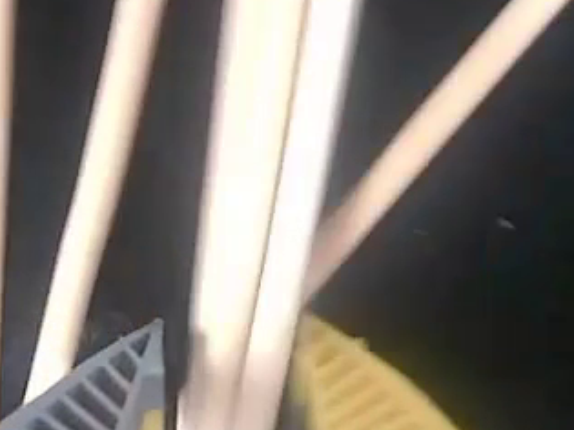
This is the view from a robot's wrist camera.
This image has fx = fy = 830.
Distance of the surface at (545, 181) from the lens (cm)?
Somewhere near 12 cm.
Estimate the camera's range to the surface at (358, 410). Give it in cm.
It's 11 cm away.
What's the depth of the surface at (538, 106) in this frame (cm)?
It's 12 cm away.
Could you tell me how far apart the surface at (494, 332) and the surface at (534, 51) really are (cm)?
Close to 4 cm.
